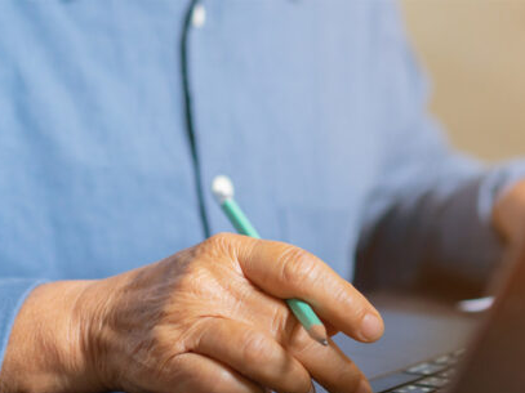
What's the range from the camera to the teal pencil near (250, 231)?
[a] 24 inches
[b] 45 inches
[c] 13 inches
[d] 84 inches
a

